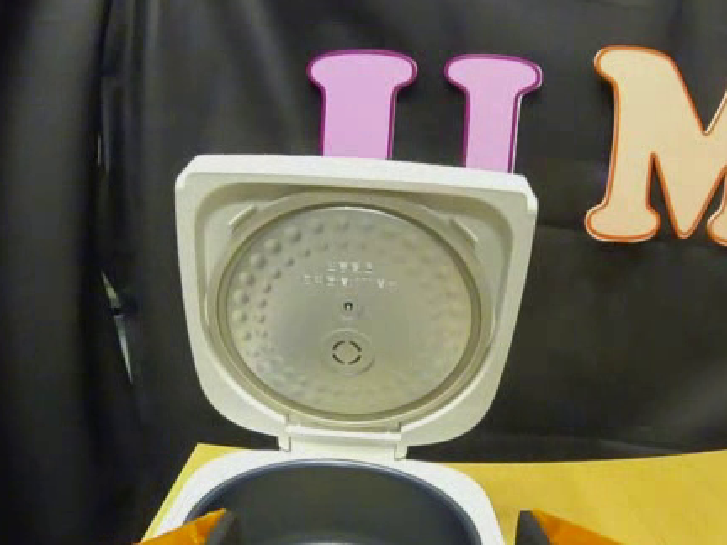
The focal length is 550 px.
(1) Where along the depth axis is the wooden table near x=657, y=498, counting from the camera? Use metres. Answer in JSON.
Solution: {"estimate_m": 0.529}
(2) Tell me the distance from the viewpoint to point x=616, y=204. Use metres. Answer in JSON.
Solution: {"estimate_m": 0.619}
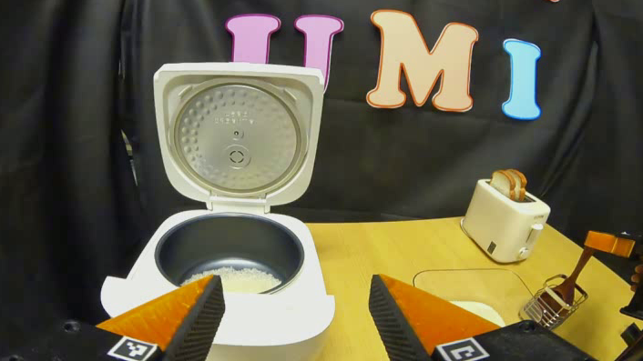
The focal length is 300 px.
(3) Where along the depth axis is the white rice cooker near x=237, y=332, counting from the camera? Use metres. Answer in JSON.
Solution: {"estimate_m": 0.188}
(4) Tell me the distance from the viewpoint to point x=202, y=128. Use metres. Answer in JSON.
Solution: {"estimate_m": 0.355}
